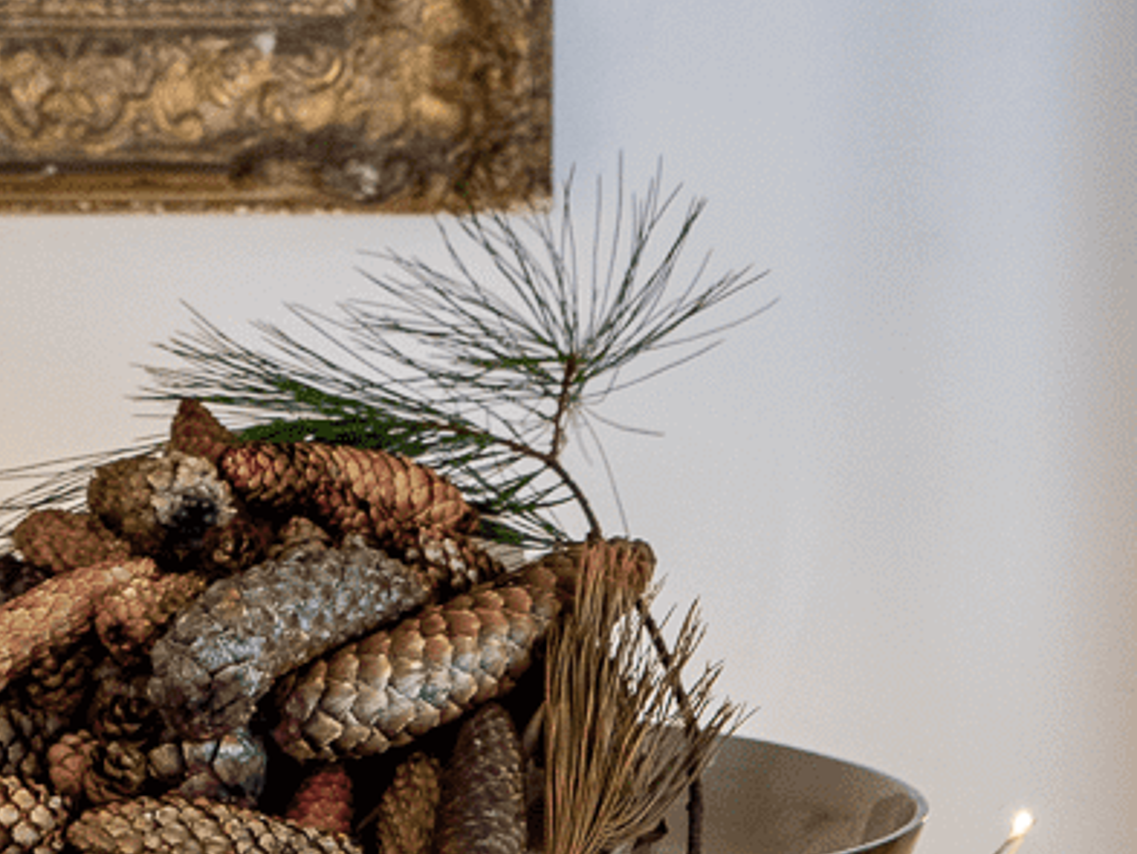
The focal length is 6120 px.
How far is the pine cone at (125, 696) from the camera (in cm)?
234.6
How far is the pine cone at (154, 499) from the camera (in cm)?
240.8
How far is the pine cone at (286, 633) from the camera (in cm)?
234.1
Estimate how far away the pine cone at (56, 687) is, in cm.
237.1
